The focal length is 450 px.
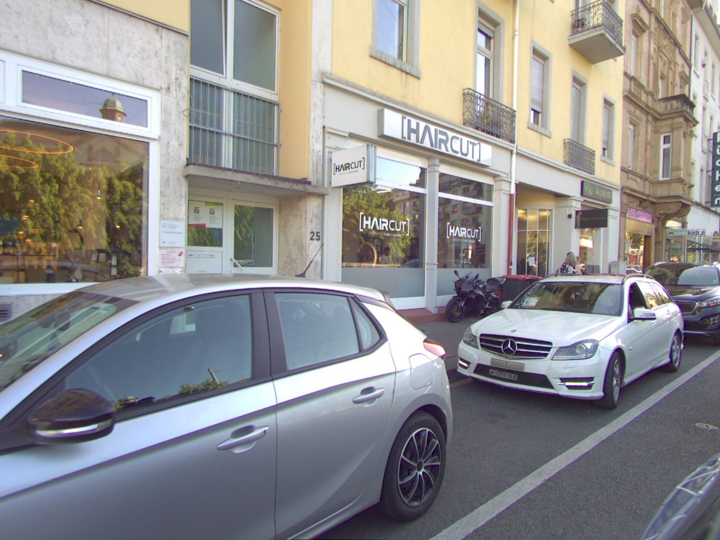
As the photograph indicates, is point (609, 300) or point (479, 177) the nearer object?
point (609, 300)

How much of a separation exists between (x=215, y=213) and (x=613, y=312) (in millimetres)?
5920

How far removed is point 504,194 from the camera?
40.5ft

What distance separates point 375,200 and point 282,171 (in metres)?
8.44

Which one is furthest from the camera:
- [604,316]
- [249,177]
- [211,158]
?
[211,158]

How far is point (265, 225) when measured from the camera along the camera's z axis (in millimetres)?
8625

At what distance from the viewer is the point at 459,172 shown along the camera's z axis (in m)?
11.1

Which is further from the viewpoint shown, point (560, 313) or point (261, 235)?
point (261, 235)

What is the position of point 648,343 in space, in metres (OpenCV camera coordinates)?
(3.58, 0.88, 5.83)

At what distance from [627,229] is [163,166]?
19.1 meters

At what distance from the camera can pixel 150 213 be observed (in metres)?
5.84

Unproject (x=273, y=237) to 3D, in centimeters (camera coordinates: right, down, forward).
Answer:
(-159, -58, 809)

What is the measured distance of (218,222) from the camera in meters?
7.39

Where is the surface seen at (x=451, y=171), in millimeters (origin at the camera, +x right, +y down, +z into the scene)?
(2164, -2282, 10828)

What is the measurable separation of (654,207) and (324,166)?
20058mm

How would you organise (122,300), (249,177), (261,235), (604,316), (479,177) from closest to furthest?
1. (122,300)
2. (604,316)
3. (249,177)
4. (261,235)
5. (479,177)

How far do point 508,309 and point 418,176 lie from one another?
181 inches

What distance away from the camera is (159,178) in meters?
5.88

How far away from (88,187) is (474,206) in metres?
11.0

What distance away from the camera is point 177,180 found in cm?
603

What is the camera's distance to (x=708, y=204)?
30.4 m

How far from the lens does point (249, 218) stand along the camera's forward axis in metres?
9.10
